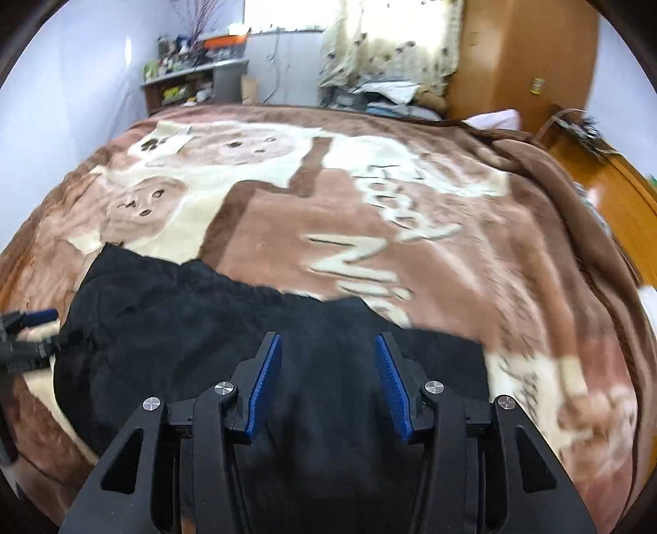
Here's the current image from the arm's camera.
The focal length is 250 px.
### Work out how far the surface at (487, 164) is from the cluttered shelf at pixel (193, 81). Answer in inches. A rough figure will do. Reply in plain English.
Measured in 3D, the distance from the surface at (487, 164) to the cluttered shelf at pixel (193, 81) is 76 inches.

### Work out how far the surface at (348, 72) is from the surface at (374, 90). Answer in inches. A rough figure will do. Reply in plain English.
Measured in 3D, the distance from the surface at (348, 72) to the surface at (374, 90) is 9 inches.

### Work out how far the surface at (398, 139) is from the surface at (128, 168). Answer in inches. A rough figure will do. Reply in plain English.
Measured in 3D, the distance from the surface at (398, 139) to the surface at (128, 168) is 35 inches.

